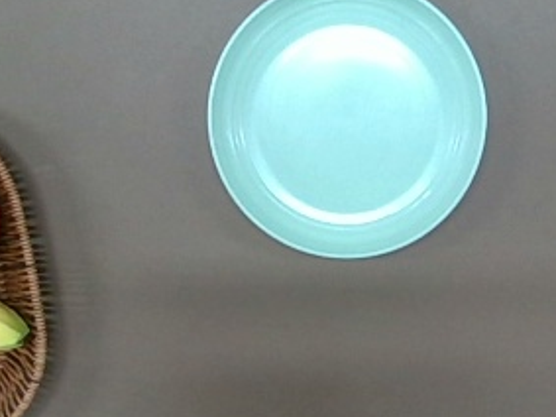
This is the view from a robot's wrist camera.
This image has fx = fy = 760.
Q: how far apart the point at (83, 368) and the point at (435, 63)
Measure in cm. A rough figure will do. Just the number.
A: 36
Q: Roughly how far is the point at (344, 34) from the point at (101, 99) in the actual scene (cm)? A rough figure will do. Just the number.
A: 19
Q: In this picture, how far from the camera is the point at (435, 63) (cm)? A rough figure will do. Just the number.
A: 54
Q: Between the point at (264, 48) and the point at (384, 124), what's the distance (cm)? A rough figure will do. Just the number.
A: 10
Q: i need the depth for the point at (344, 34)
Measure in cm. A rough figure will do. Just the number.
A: 55
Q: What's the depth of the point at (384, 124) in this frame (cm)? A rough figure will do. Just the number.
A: 56
